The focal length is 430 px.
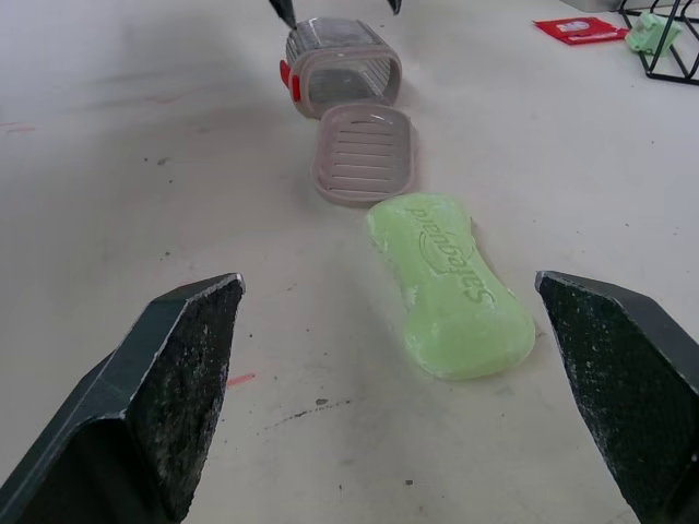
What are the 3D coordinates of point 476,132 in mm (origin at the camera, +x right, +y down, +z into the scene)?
(83, -86, 282)

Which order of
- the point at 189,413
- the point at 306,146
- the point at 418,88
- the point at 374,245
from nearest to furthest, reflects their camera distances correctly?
the point at 189,413 → the point at 374,245 → the point at 306,146 → the point at 418,88

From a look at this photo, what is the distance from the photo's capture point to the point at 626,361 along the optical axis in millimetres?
71

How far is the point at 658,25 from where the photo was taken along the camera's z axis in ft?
1.100

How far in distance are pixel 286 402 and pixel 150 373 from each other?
0.091m

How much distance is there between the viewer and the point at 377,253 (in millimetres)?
197

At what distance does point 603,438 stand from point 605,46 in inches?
17.33

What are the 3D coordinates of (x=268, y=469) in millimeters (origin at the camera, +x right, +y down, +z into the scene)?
(-25, 64, 129)

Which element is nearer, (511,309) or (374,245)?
(511,309)

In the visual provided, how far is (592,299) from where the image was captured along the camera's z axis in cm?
8.1

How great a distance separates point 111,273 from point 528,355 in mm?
172

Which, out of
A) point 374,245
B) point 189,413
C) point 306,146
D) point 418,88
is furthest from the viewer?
point 418,88

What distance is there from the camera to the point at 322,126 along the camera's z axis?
10.51 inches

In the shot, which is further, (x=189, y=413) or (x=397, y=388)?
(x=397, y=388)

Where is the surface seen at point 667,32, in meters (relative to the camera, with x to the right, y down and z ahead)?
(0.243, -0.177, 0.323)

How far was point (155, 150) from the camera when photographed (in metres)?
0.251

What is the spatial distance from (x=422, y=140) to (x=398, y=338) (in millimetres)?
155

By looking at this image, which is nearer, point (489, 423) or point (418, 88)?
point (489, 423)

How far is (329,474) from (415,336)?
5.3 centimetres

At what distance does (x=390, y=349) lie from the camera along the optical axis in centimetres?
16.1

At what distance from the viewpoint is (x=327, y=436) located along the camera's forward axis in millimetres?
137

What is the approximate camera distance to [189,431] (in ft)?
0.234

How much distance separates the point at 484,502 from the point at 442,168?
0.587 ft
